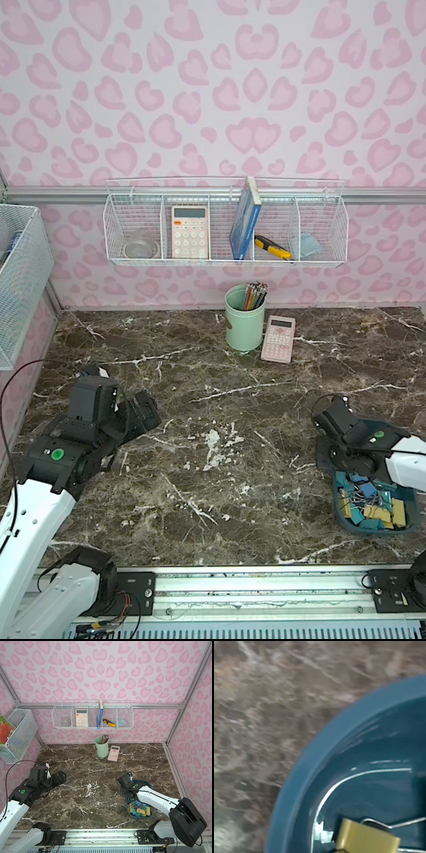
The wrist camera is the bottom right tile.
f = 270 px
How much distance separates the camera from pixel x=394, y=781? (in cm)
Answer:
12.7 cm, roughly.
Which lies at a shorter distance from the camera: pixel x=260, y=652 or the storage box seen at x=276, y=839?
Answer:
The storage box seen at x=276, y=839 is in front.
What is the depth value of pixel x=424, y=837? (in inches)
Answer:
The depth is 4.9 in.
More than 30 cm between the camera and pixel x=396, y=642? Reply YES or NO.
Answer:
NO
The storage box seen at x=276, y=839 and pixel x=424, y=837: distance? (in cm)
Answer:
It comes to 8.1 cm.
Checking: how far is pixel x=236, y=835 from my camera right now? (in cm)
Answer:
It's 12.8 cm away.
